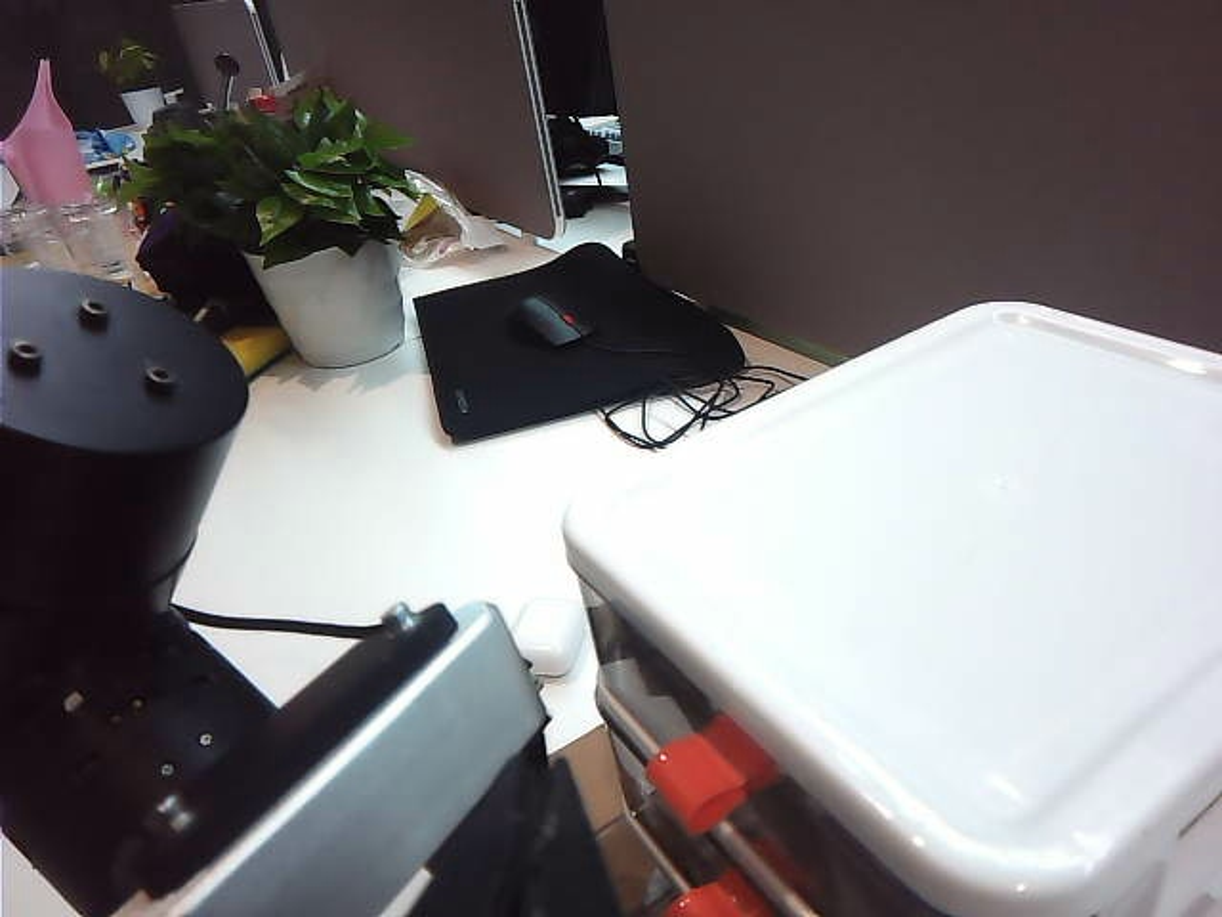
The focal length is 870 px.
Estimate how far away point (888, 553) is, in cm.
18.0
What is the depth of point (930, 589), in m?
0.169
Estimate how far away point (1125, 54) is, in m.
0.476
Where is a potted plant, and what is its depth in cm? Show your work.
Position in the image: (294, 190)
Endpoints: (251, 263), (379, 122)
Apparent size = √((379 - 251)² + (263 - 122)²) = 190 px
Physical size ≈ 19.2 cm
Distance = focal length × physical size / apparent size = 870 × 19.2 / 190 = 87.9 cm
